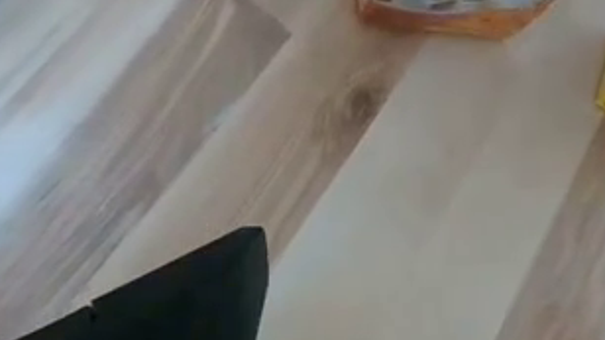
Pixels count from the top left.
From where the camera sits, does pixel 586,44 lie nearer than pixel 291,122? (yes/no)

No

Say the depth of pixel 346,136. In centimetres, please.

24.3 cm

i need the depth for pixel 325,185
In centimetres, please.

23.8 cm

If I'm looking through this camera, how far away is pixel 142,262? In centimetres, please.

22.1 cm

